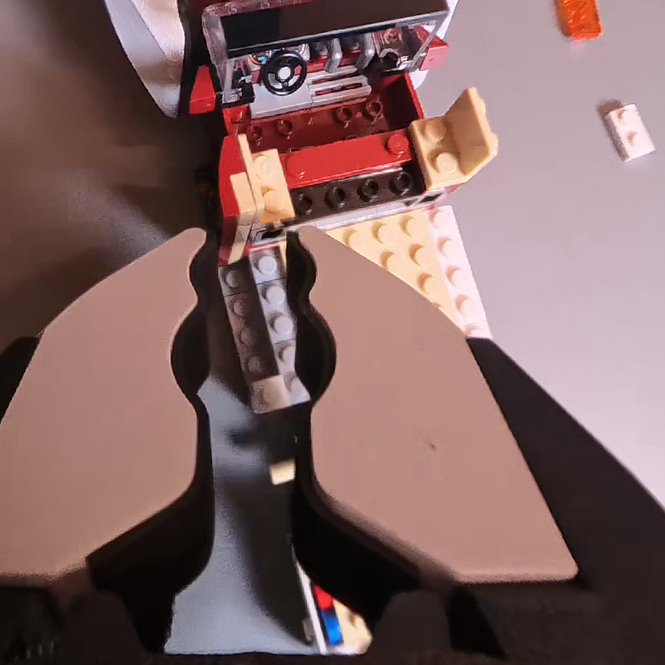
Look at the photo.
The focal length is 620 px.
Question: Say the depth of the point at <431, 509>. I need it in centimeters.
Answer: approximately 7.4 centimeters

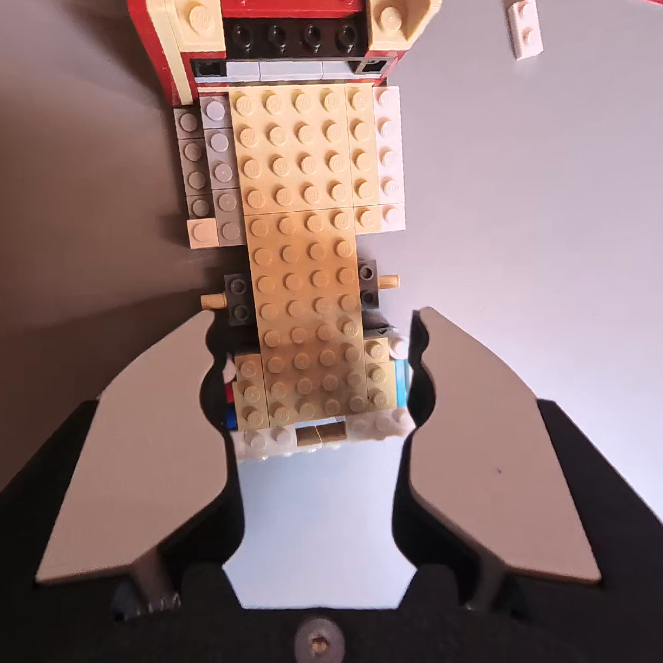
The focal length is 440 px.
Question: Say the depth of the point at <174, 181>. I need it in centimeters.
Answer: approximately 13.7 centimeters

